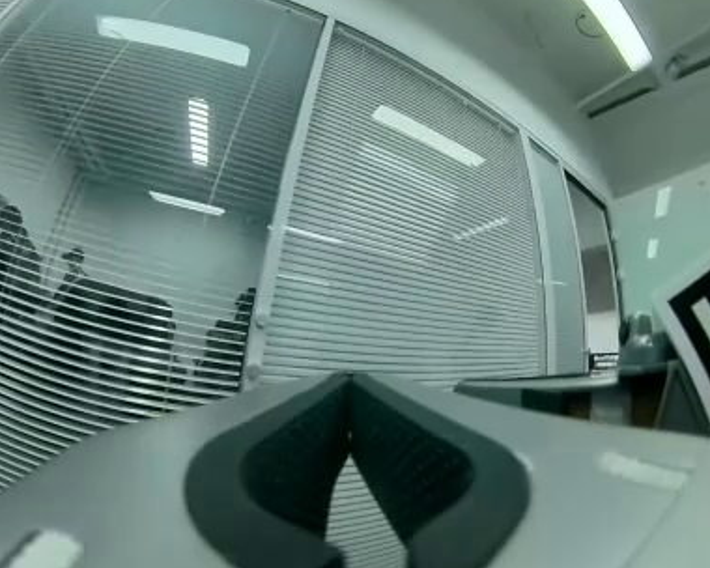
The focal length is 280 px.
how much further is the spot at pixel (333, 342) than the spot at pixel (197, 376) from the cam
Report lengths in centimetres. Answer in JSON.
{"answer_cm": 13.4}
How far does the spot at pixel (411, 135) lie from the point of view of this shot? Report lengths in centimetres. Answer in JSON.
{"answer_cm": 87.3}
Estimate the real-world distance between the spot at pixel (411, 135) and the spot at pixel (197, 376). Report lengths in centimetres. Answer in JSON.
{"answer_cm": 93.7}
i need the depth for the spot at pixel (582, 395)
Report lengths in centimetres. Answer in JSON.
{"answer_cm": 10.7}
